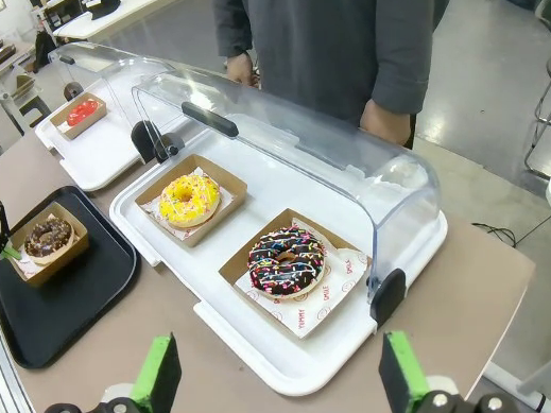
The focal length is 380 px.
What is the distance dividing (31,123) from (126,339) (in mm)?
2498

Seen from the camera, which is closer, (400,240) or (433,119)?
(400,240)

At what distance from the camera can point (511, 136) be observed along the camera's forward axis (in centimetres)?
168.0

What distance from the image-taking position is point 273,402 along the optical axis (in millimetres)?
374

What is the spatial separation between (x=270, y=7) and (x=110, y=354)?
1.950 feet

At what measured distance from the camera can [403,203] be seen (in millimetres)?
326

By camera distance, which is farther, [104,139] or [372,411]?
[104,139]

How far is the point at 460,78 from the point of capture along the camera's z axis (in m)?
2.069

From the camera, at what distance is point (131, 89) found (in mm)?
552

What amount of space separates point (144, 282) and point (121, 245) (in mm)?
94

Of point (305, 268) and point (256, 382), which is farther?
point (305, 268)

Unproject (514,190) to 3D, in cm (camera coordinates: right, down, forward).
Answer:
(105.3, -8.0, 146.6)

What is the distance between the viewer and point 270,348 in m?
0.410

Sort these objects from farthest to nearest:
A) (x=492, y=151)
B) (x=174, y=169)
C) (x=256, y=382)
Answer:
(x=492, y=151), (x=174, y=169), (x=256, y=382)

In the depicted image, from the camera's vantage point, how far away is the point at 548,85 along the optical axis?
1.869 metres

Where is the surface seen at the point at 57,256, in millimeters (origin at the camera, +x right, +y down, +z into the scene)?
(-344, 76, 536)

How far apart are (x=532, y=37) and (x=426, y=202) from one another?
2990 mm

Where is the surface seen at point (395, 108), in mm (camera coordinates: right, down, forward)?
(187, -153, 567)

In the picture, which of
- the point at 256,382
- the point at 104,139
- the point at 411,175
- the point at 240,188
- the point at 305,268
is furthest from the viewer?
the point at 104,139

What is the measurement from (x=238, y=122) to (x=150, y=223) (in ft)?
0.896

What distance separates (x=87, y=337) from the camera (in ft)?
1.542

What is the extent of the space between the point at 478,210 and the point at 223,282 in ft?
4.362

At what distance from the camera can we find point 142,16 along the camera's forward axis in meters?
1.563
